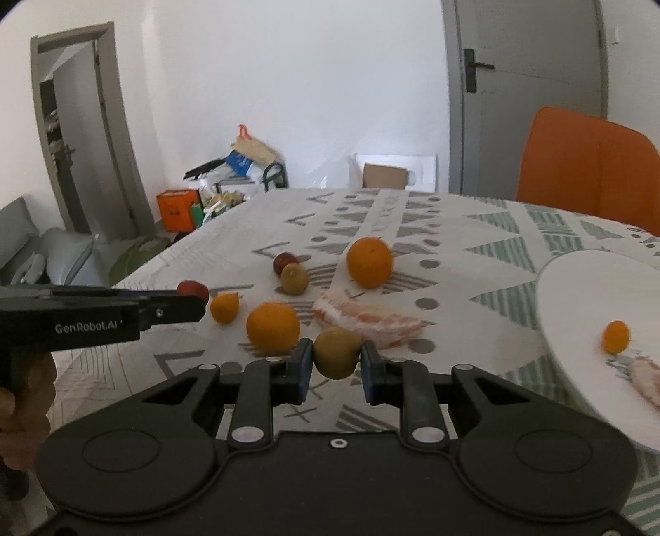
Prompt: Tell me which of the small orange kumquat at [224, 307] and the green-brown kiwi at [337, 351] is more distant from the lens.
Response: That's the small orange kumquat.

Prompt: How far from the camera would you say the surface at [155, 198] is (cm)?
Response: I'd estimate 234.4 cm.

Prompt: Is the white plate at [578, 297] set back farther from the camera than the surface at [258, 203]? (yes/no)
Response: No.

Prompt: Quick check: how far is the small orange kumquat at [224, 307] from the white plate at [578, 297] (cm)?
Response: Around 29.5 cm, point to point.

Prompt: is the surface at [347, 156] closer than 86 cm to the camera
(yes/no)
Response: No.

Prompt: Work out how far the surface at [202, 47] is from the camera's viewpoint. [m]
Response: Close to 1.558 m.

